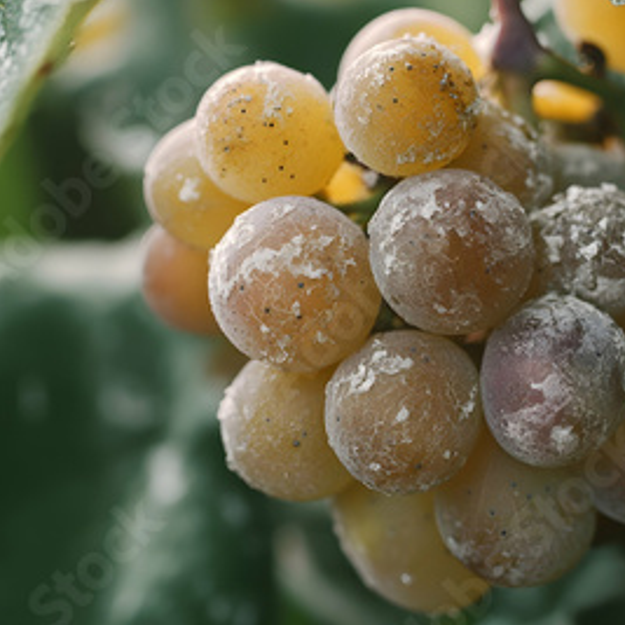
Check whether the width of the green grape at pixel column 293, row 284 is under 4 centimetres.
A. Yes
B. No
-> A
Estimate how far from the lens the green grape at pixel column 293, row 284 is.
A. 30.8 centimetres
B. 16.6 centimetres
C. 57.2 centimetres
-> B
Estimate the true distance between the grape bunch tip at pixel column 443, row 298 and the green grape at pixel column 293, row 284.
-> 1.5 centimetres
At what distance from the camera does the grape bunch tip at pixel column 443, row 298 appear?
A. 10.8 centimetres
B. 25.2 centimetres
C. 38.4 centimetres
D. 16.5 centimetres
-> D
